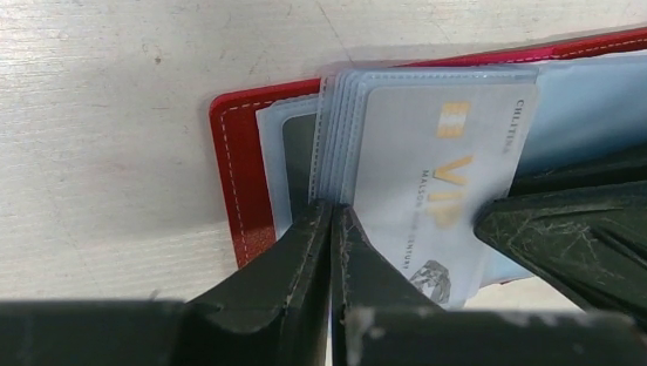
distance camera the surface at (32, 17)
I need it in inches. 4.2 inches
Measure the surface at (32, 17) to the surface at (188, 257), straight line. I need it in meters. 0.080 meters
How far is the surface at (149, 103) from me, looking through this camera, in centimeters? 12.5 centimeters
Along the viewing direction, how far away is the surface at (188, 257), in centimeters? 15.9 centimeters
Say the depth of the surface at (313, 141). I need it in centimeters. 14.3 centimeters
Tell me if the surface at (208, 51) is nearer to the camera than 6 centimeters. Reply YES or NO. NO
